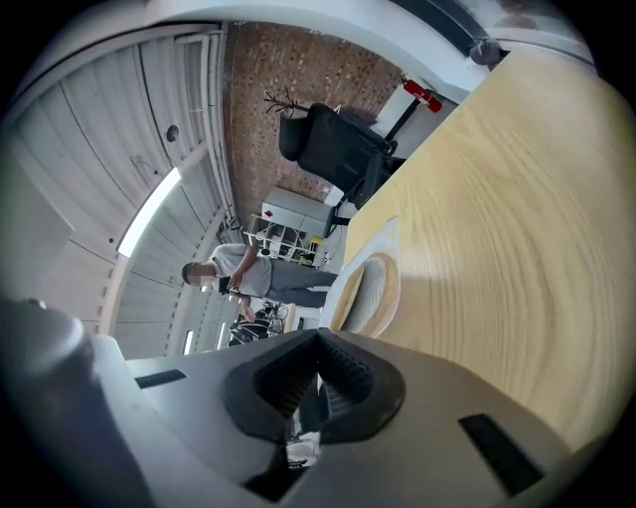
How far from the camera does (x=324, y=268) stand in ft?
9.805

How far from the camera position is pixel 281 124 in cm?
65.2

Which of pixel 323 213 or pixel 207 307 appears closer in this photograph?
pixel 323 213

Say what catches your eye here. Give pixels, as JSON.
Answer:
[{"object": "bag", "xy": [389, 235]}]

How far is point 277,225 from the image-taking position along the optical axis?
3.945 metres

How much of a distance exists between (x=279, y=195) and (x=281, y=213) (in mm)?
366

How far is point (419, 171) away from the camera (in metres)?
0.225

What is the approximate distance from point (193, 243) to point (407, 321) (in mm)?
3825

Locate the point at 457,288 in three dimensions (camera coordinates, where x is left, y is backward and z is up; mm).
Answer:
(-153, -131, -36)

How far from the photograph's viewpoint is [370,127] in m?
1.622

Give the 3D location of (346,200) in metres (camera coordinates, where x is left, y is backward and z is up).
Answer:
(-0.531, -2.883, 1.100)

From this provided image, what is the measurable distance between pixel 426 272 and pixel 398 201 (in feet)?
0.532

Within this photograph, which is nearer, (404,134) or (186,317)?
(404,134)

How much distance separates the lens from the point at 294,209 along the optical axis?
279.6 cm

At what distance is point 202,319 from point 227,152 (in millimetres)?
4423

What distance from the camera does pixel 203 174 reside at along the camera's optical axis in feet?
7.443

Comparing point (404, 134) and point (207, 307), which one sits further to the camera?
point (207, 307)

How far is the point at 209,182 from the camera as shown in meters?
2.569
